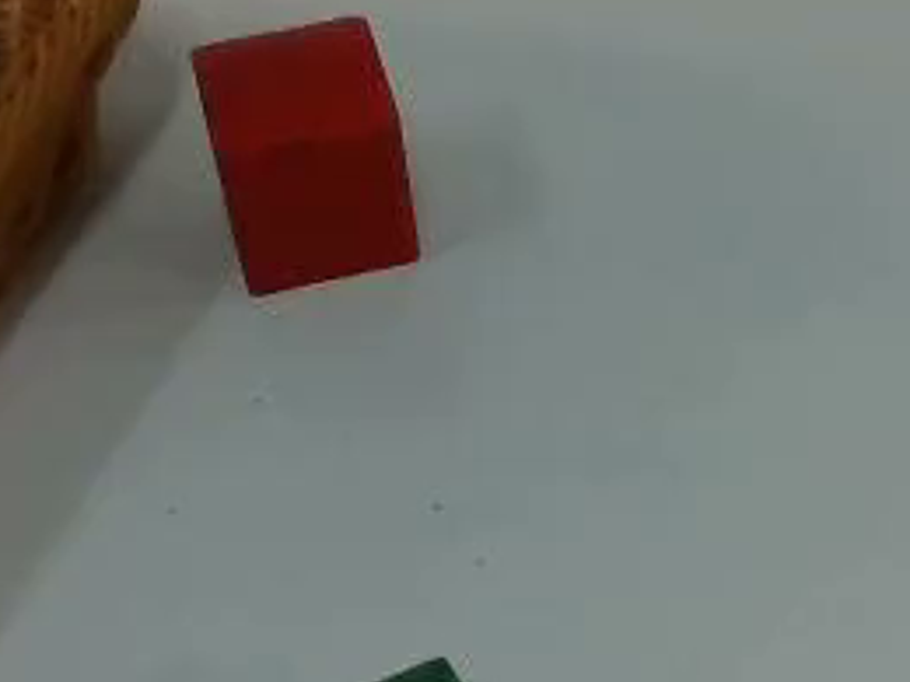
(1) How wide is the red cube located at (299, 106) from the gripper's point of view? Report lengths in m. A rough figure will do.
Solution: Around 0.05 meters
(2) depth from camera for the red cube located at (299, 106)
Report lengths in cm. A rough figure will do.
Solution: Around 55 centimeters
